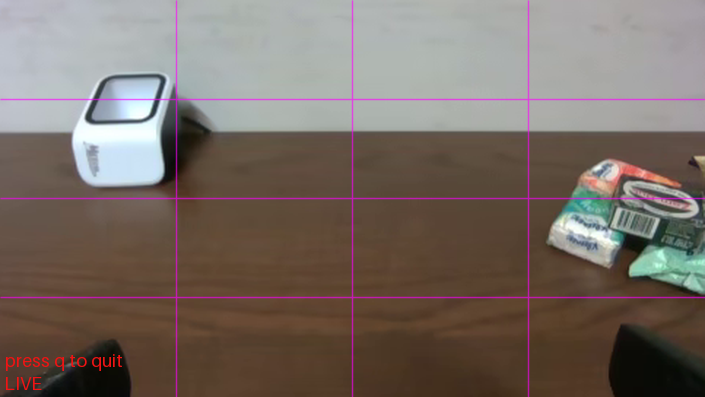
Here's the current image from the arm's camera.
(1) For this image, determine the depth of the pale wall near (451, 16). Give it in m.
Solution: 0.536
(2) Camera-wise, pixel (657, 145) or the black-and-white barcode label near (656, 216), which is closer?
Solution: black-and-white barcode label near (656, 216)
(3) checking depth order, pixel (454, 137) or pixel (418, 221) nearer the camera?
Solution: pixel (418, 221)
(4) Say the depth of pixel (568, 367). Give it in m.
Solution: 0.293
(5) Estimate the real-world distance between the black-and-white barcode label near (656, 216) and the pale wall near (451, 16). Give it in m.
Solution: 0.308
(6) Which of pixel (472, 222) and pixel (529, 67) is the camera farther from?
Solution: pixel (529, 67)
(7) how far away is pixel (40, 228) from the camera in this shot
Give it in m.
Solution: 0.433
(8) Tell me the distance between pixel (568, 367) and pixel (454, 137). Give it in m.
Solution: 0.351
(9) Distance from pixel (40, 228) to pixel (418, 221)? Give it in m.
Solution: 0.346
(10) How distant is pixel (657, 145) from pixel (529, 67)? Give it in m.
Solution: 0.185
